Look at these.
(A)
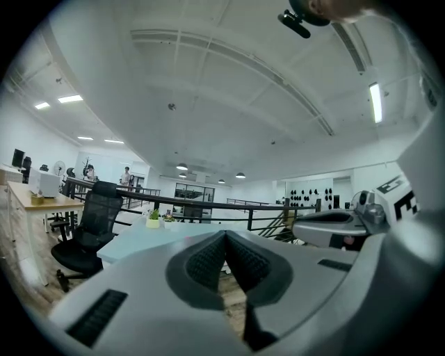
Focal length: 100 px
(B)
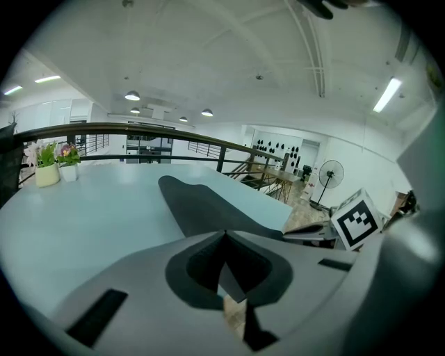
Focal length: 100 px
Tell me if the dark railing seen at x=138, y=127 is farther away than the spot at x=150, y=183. yes
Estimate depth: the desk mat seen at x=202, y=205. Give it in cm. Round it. 32
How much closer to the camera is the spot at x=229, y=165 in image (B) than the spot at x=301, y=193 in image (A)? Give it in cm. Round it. 120
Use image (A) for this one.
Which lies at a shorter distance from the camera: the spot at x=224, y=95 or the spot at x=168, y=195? spot at x=224, y=95
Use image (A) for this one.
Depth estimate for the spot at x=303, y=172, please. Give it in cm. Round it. 331
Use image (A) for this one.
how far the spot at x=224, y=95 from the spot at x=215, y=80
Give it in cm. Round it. 45
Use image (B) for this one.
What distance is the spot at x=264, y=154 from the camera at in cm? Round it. 189
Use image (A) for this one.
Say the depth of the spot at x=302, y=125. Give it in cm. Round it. 273
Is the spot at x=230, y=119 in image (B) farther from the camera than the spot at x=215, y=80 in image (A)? yes
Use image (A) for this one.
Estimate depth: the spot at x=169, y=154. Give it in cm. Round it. 552
